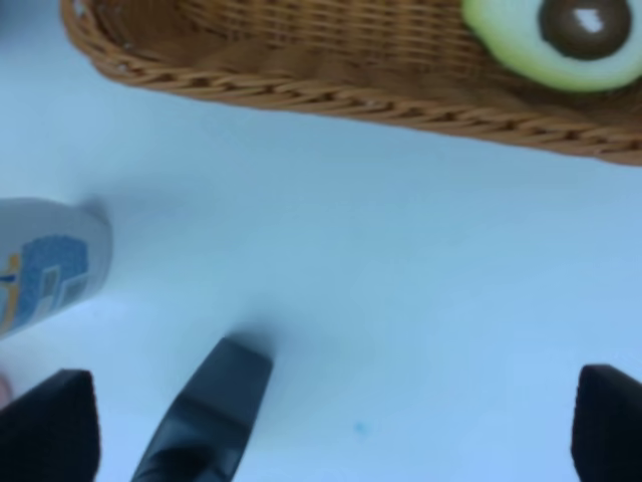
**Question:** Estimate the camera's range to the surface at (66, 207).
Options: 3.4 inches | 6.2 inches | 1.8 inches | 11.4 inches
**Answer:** 11.4 inches

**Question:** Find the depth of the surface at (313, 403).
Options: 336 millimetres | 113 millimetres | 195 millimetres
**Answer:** 336 millimetres

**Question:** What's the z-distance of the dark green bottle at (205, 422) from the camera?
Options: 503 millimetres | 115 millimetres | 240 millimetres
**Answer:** 240 millimetres

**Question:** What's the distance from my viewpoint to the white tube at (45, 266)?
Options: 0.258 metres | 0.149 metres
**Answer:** 0.258 metres

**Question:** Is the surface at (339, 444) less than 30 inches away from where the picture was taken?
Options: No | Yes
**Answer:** Yes

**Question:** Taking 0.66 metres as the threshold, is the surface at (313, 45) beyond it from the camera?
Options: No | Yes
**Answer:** No

